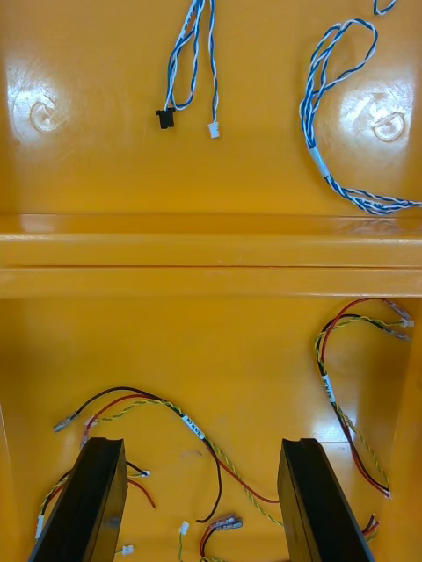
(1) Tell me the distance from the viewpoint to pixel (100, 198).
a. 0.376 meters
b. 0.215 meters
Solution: b.
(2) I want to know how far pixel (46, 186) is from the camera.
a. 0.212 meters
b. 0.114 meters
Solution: a.
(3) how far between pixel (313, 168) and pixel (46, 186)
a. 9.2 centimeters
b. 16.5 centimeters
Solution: b.
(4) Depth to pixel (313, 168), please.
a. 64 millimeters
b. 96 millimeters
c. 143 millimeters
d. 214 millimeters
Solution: d.
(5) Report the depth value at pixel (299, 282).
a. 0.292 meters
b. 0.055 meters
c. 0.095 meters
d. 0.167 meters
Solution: d.
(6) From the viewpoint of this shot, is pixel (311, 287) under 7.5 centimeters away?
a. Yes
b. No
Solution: b.
